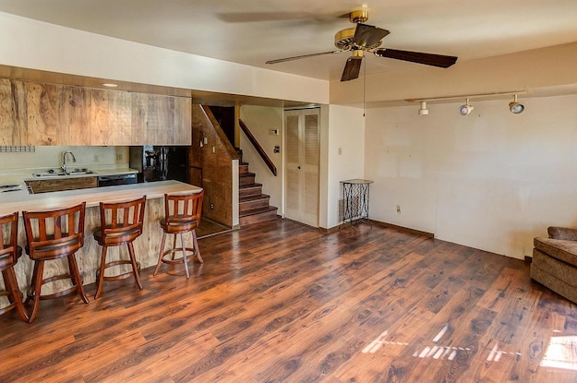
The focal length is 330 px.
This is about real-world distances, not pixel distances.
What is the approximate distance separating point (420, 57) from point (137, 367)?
116 inches

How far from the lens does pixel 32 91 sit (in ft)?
9.96

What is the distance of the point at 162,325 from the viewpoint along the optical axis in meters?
2.71

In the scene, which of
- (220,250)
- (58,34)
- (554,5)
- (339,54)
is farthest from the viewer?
(220,250)

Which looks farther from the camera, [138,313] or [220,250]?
[220,250]

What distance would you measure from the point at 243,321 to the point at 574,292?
121 inches

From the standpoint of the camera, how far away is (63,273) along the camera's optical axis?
3.19m

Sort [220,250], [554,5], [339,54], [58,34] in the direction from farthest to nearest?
[220,250] → [339,54] → [58,34] → [554,5]

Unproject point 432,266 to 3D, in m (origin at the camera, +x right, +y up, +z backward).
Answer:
(1.75, -0.91, -4.00)

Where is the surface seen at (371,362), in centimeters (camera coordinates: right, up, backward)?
(58, -120, -231)

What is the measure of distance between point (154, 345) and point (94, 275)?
56.9 inches

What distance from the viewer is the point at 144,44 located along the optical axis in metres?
3.23

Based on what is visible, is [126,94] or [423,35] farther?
[126,94]

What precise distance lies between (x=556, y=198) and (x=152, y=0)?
15.2 feet

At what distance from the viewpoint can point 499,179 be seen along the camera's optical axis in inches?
172

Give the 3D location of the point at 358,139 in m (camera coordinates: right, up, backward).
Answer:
(1.23, 0.91, -5.81)

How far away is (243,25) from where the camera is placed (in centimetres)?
263

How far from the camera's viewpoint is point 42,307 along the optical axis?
293cm

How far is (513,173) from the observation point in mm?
4225

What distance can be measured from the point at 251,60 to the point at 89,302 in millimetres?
3002

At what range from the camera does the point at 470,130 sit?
4550mm

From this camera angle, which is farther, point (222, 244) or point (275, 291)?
point (222, 244)

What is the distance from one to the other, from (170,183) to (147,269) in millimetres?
1189
